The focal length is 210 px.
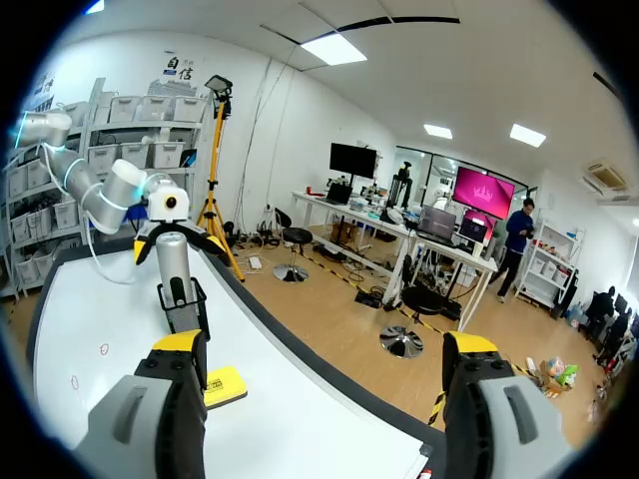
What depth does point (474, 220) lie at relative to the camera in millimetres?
1660

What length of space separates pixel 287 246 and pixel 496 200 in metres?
2.573

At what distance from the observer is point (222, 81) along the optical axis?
1.154 metres

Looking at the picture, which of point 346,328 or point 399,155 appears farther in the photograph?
point 399,155

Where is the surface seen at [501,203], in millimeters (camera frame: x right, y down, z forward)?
(1636, -381, 1406)

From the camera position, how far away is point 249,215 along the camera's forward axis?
2794 millimetres

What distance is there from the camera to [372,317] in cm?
172.4

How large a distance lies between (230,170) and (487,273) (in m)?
2.950

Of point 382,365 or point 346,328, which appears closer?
point 382,365

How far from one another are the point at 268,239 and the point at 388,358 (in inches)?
84.38

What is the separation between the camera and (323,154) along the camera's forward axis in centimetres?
348.4

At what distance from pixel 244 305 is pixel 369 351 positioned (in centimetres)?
120.8

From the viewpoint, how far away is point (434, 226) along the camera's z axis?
5.765 ft

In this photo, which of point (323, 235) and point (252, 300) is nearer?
point (252, 300)

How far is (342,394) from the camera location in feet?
0.897

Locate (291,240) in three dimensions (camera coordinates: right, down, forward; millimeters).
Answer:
(-297, -30, 1848)

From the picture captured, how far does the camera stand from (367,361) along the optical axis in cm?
124.6

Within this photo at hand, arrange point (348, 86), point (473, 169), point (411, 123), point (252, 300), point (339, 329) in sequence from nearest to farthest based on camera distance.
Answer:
point (252, 300)
point (339, 329)
point (348, 86)
point (411, 123)
point (473, 169)

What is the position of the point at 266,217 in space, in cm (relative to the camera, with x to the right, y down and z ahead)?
(-86.9, -40.5, 302.6)

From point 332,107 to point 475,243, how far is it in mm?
3257

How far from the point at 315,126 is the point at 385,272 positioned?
2.574m

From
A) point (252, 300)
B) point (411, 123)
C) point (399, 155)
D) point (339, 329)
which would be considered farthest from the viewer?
point (399, 155)

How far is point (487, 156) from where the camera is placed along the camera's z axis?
3.672 m
